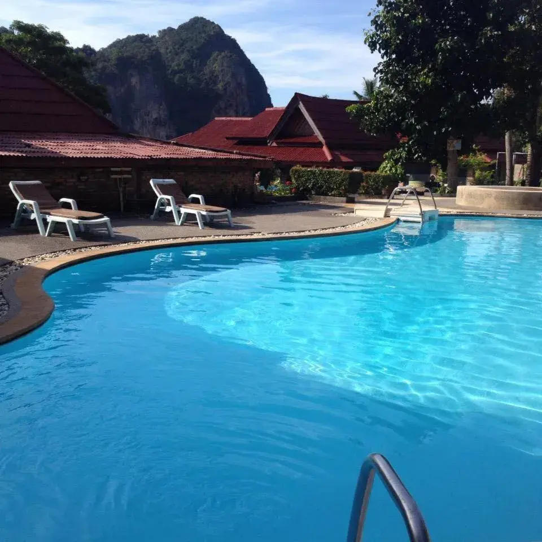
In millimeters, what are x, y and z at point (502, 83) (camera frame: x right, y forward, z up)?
(9582, 24969, 7761)

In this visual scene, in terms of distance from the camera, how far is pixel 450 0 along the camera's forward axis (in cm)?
2452

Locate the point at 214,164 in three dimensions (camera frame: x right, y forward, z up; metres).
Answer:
(-1.67, 17.94, 3.18)

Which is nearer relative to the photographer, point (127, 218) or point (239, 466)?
point (239, 466)

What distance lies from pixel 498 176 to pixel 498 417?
3100cm

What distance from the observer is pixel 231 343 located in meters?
7.19

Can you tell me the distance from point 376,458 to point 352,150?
33.2 meters

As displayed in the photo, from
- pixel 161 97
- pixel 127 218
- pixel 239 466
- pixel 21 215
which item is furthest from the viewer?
pixel 161 97

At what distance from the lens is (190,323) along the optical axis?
785cm

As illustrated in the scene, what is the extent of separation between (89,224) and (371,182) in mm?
14674

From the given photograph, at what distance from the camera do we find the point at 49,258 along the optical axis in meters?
10.1

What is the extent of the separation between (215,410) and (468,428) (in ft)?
7.24

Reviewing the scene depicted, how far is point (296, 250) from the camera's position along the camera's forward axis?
12844mm

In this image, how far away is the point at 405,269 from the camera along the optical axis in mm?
11367

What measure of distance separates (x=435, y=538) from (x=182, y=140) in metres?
40.6

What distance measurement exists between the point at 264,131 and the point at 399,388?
109 ft

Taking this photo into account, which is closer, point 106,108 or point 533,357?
point 533,357

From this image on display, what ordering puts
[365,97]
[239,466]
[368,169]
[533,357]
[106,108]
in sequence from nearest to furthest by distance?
[239,466] → [533,357] → [368,169] → [106,108] → [365,97]

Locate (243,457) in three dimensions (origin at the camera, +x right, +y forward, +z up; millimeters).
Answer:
(-210, 4637, -1428)

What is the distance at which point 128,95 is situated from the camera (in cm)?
7862

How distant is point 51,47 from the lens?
42.6 metres

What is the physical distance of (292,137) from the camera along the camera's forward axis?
3609 centimetres

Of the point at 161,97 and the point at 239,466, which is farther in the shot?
the point at 161,97
